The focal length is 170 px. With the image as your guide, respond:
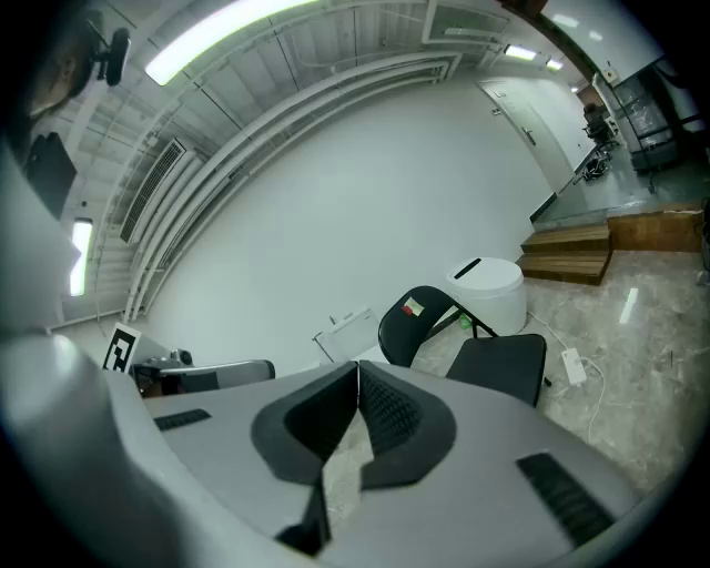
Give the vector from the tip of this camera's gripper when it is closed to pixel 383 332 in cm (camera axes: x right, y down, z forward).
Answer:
(11.9, 15.7, 54.2)

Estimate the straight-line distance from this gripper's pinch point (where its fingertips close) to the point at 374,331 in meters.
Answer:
1.271

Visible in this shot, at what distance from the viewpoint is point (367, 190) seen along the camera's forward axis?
1573 millimetres

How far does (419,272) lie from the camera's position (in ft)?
5.289

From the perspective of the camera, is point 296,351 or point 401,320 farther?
point 296,351

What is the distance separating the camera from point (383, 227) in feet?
5.240

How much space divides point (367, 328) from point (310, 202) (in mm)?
1352

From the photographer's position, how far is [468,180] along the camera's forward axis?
1.504m

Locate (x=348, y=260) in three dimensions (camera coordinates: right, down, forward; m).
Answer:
(-0.063, -0.192, 1.638)

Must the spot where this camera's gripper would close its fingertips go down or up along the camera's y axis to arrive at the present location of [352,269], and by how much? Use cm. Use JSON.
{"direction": "up", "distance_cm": 15.8}

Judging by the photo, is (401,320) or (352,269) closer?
(401,320)

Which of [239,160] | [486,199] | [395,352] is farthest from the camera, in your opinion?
[486,199]

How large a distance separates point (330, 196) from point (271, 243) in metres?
0.788

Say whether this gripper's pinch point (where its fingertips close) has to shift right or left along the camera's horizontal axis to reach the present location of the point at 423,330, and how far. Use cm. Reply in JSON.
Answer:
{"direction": "right", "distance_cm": 30.2}

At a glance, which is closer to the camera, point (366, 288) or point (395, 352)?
point (395, 352)

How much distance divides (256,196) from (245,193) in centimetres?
17.7

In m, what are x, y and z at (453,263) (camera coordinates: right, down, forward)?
(1.009, -0.167, 1.587)

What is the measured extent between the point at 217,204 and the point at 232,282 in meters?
0.951

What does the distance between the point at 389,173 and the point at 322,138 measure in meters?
0.878

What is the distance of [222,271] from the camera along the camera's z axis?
5.624 ft

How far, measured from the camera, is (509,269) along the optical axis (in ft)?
3.029

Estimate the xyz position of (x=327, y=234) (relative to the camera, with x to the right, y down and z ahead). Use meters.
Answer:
(-0.273, -0.449, 1.628)

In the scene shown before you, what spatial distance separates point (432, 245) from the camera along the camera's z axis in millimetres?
1585

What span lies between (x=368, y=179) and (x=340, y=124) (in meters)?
0.809

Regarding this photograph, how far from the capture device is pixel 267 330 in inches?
68.29

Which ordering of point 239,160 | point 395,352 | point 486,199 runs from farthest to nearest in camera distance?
point 486,199 → point 239,160 → point 395,352

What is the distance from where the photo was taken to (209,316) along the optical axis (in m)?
1.776
